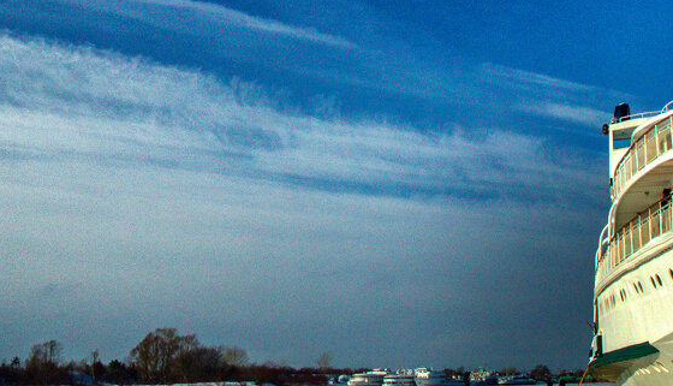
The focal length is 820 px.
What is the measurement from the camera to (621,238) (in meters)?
23.1

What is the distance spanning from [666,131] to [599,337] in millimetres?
9470

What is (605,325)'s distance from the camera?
85.6ft

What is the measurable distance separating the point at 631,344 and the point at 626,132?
907 centimetres

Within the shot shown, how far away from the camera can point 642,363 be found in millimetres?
21149

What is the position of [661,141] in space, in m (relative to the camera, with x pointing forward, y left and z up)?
(20.84, -8.41, 1.35)

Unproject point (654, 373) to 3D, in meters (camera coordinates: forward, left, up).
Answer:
(21.20, -8.23, -4.63)

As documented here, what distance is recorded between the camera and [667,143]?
2073cm

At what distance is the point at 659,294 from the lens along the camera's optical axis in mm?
18735

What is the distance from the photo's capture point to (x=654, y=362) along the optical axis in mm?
20449

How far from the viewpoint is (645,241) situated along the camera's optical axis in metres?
20.9

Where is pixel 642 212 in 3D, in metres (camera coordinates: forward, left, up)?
(23.66, -8.93, -0.54)

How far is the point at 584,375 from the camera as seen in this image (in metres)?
28.0

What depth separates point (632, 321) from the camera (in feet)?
69.8
